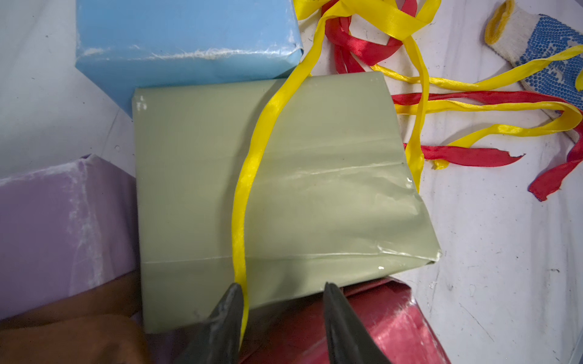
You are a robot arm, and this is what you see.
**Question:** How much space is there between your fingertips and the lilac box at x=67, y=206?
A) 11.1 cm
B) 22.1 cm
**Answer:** A

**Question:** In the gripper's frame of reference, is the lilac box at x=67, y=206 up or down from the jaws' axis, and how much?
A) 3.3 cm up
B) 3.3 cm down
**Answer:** A

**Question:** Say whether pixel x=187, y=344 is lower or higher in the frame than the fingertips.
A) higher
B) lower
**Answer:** B

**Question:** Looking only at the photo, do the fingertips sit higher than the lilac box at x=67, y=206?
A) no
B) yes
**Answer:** A

